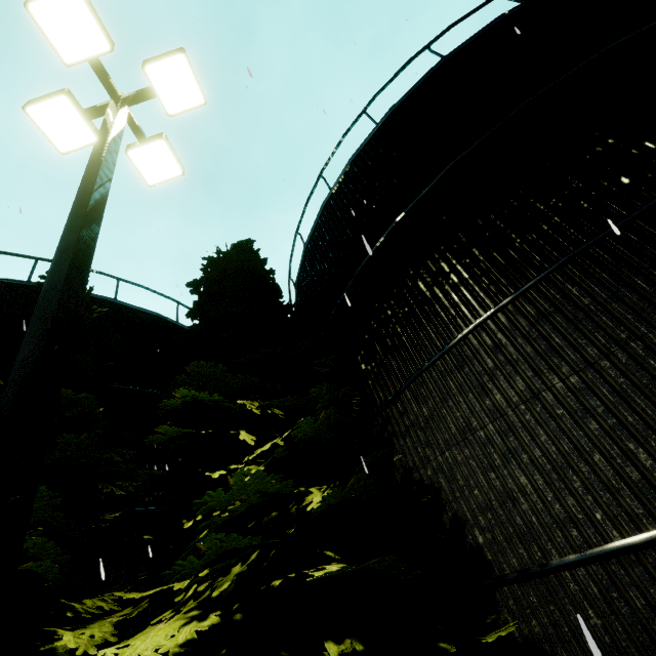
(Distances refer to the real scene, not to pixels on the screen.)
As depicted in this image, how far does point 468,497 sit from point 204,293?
6.76 metres

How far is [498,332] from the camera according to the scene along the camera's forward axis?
504cm

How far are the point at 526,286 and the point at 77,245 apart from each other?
5452mm

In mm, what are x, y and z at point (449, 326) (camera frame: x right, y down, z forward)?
(2118, -27, 5719)

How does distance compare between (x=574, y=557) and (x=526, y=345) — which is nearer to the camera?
(x=574, y=557)

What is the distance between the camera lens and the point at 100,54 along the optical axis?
4.47 meters

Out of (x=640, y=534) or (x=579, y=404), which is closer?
(x=640, y=534)

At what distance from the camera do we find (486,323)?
17.1 feet

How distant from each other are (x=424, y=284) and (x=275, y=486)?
4380 mm

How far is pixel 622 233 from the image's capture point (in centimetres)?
436

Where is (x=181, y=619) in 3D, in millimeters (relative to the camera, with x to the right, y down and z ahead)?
(-1643, 3280, 3689)

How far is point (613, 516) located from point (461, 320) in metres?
3.06

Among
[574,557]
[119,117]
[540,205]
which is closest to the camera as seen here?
[574,557]

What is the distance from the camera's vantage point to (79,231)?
2717 mm

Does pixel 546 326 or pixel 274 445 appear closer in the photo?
pixel 546 326

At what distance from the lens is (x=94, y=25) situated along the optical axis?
14.0 feet

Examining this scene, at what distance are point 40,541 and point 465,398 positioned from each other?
5707mm

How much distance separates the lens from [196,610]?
12.6 feet

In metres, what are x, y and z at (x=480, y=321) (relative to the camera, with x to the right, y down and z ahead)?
(2.44, -0.11, 5.25)

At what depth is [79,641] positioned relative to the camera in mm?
3559

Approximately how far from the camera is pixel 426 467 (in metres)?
5.75

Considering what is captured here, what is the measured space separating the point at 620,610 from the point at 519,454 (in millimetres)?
1694

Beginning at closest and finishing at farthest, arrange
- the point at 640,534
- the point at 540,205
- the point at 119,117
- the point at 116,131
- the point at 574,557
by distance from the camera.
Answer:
the point at 640,534 < the point at 574,557 < the point at 116,131 < the point at 119,117 < the point at 540,205
